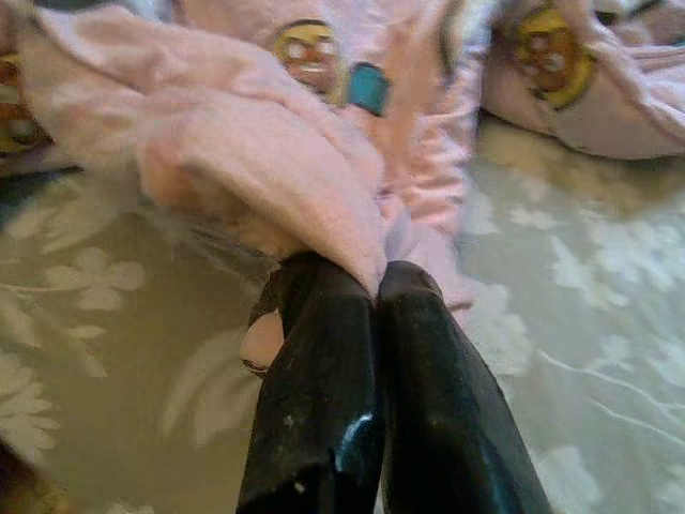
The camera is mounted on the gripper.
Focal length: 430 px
What distance is the surface at (652, 354) from the camera at? (Unit: centimeters) -> 29.9 cm
In the actual world, the surface at (659, 138) is how far from the grey floral bedsheet at pixel (557, 353)? (Unit: centimeters) -> 18.9 cm
how far is it the surface at (105, 360) to the surface at (521, 412)
(Unit: centimeters) -> 25.7 cm
Tell me the distance between the camera and the surface at (334, 18). (Unit: centimeters) -> 30.1 cm
Which has more distance from the camera: the surface at (666, 81) or the surface at (599, 389)? -> the surface at (666, 81)
